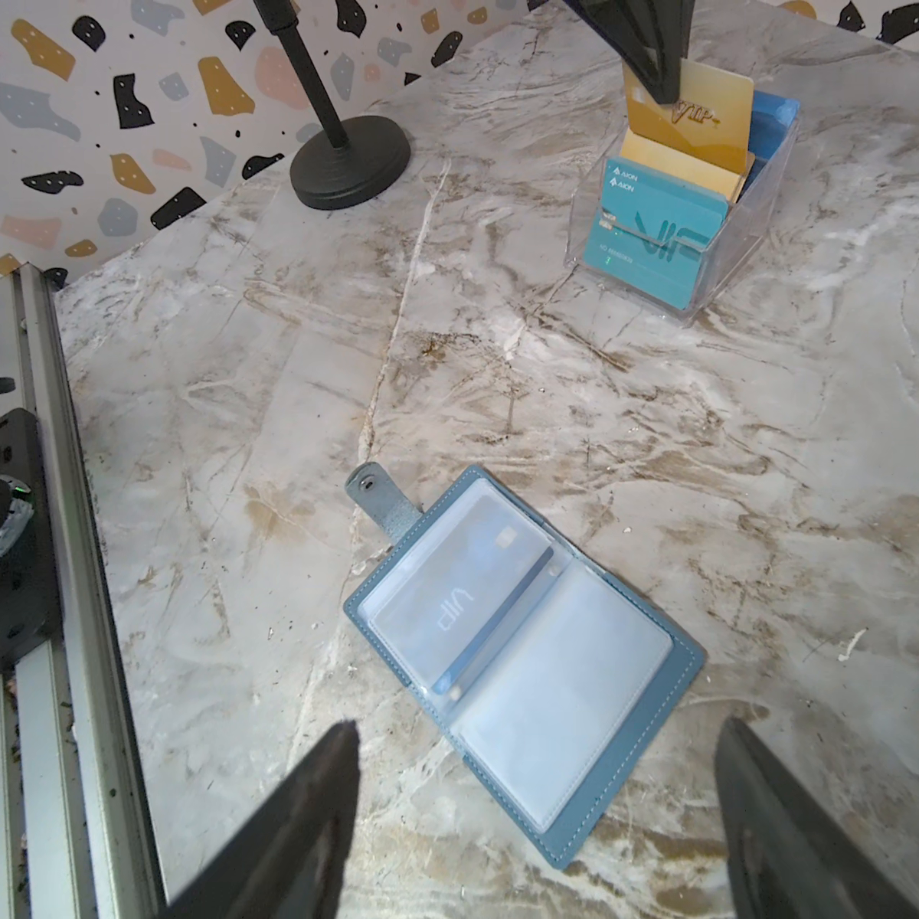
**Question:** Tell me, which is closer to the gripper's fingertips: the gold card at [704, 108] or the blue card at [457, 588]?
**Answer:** The blue card.

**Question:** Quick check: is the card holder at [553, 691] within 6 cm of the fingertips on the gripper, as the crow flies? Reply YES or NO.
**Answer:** NO.

